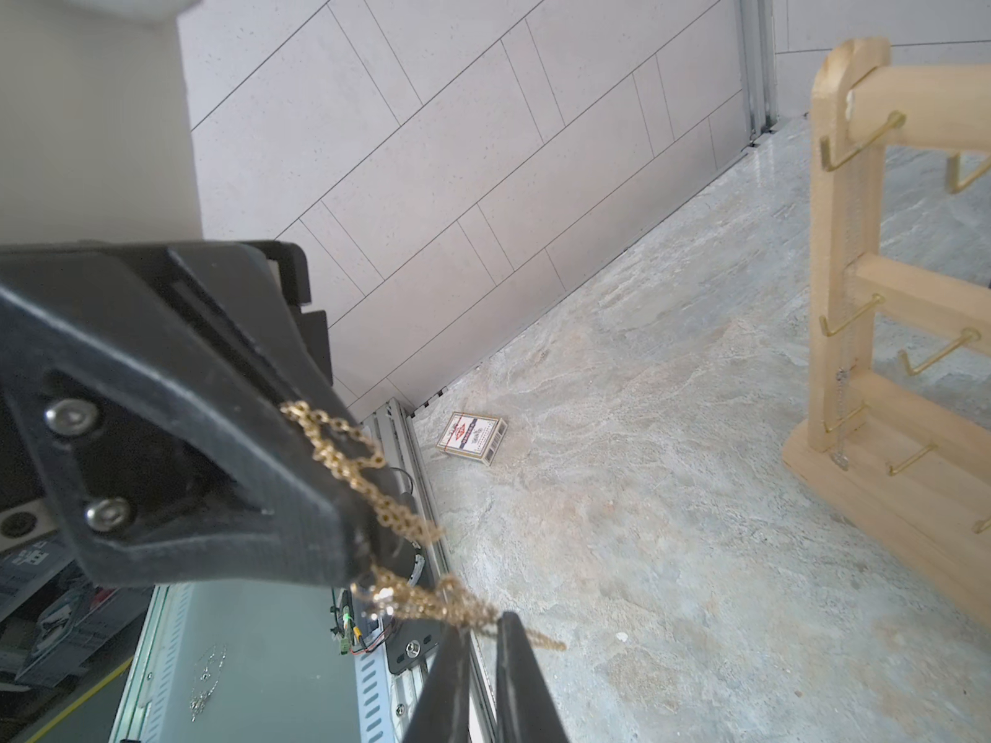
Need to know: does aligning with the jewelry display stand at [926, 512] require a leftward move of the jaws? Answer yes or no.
No.
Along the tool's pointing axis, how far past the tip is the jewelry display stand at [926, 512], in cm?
16.2 cm.
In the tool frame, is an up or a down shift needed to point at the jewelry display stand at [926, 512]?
Down.
